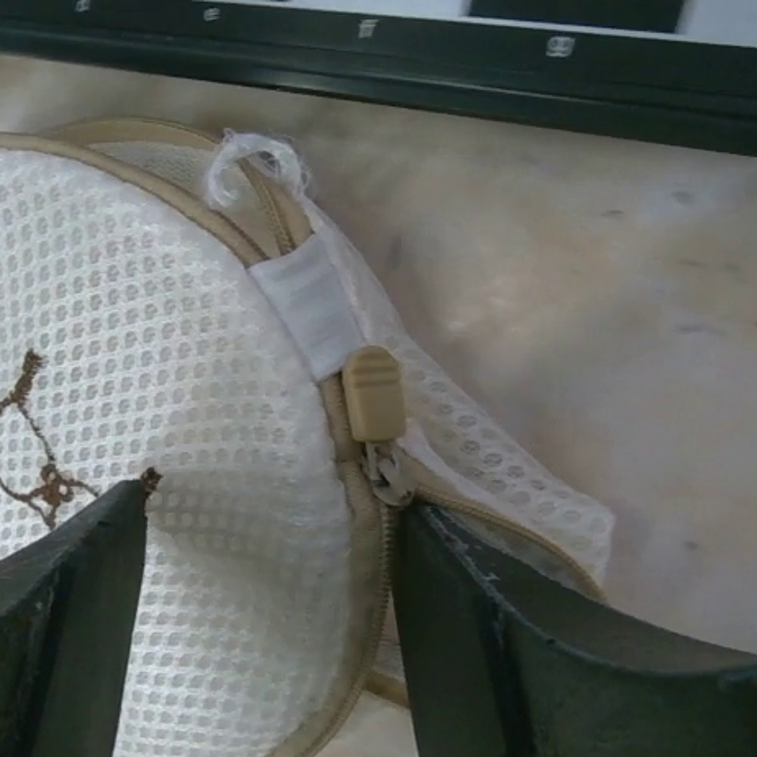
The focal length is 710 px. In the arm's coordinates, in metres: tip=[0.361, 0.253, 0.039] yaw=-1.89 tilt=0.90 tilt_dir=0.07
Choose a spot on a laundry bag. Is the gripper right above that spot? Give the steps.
Laundry bag: at (92, 310)
Going straight down, the gripper lands at: (265, 495)
Gap right in the image ≈ -0.032 m
Gap up in the image ≈ 0.038 m
Image right, in the arm's axes = (cos(yaw), sin(yaw)) = (cos(-1.89), sin(-1.89)) = (-0.314, -0.949)
Image up, in the arm's axes = (-sin(yaw), cos(yaw)) = (0.949, -0.314)
Move = gap right × image right + gap up × image up = -0.032 × (-0.314, -0.949) + 0.038 × (0.949, -0.314) = (0.046, 0.018) m
Goal = tip + move = (0.361, 0.253) + (0.046, 0.018) = (0.407, 0.271) m
Length of the move = √(0.046² + 0.018²) = 0.049 m
Lined up (within 0.02 m)? 0.049 ≥ 0.02, so no
